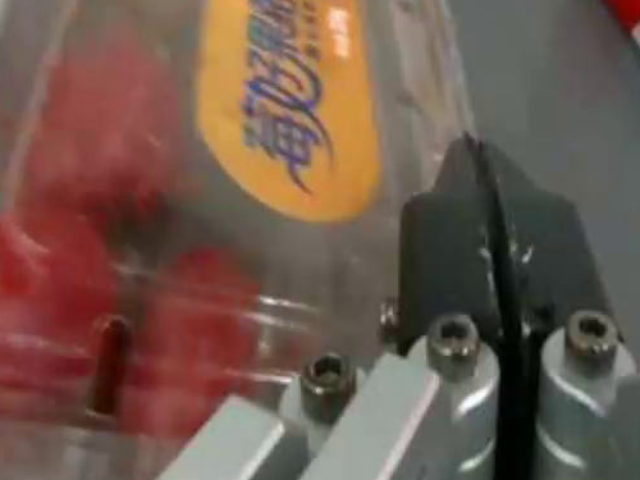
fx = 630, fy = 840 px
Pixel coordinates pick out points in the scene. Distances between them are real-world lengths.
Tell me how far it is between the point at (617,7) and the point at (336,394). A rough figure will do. Somewhere around 288 millimetres.
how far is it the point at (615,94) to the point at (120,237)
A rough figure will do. ~221 millimetres
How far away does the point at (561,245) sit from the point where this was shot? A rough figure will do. 110 millimetres from the camera.
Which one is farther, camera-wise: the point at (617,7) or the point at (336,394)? That's the point at (617,7).
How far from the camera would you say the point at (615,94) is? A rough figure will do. Approximately 269 millimetres.
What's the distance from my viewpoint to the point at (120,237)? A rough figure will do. I'd estimate 152 millimetres.
